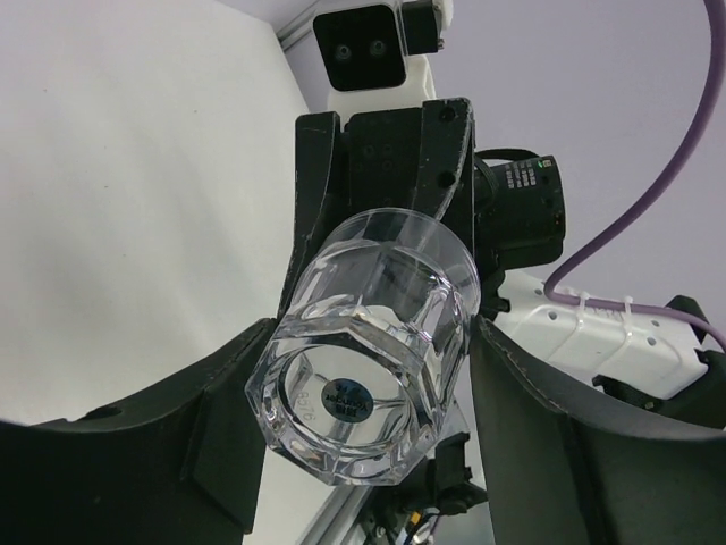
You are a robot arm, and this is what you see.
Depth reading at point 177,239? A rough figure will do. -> about 47cm
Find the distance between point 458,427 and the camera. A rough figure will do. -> about 90cm
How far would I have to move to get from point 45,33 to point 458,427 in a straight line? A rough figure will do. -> about 87cm
